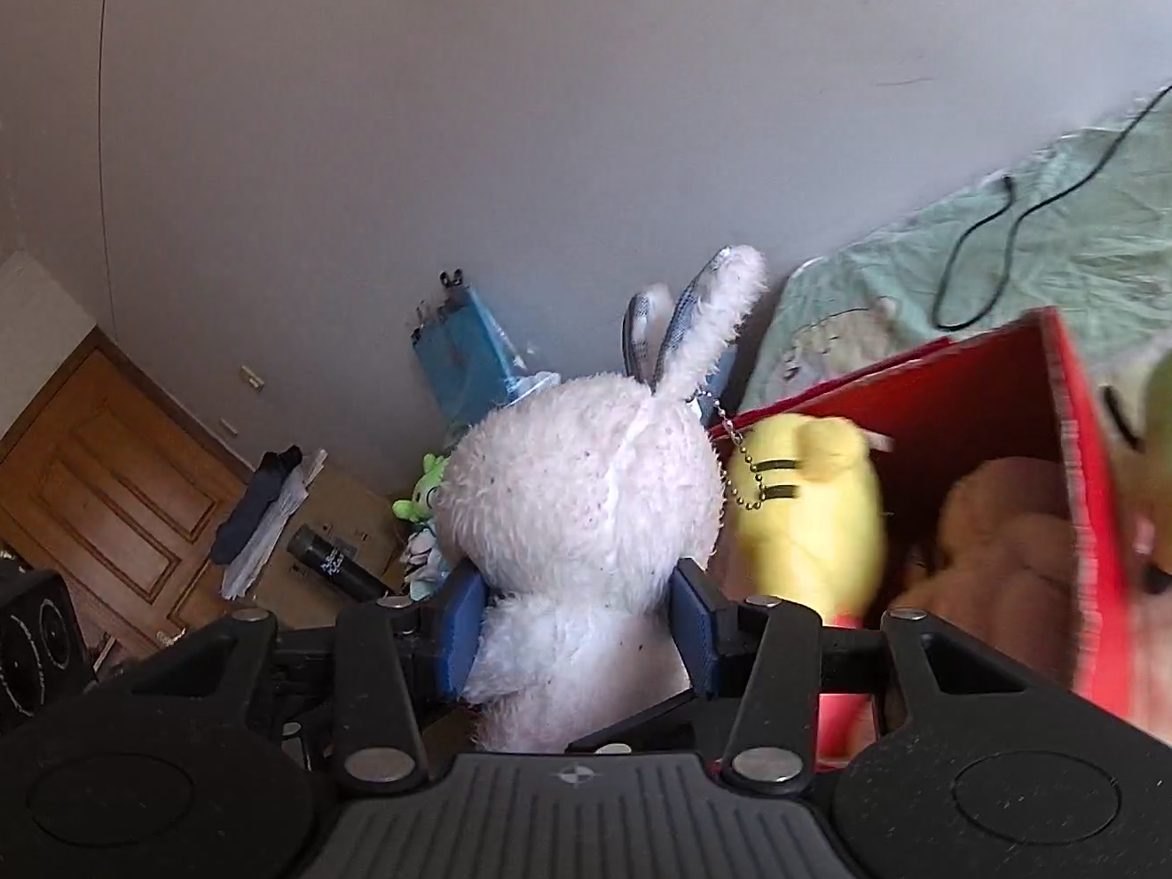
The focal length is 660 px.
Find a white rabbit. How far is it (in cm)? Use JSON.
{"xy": [576, 498], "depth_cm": 12.2}
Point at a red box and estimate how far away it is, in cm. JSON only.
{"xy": [1010, 390], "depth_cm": 25.2}
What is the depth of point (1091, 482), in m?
0.174
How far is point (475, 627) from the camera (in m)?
0.116
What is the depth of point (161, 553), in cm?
212.5
